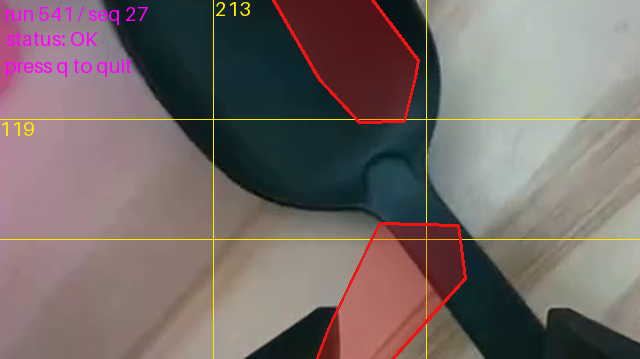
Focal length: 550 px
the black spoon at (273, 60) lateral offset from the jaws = Left: 41 millimeters.
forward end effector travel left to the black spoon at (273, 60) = 48 millimeters.
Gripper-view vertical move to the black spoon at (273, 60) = Up.
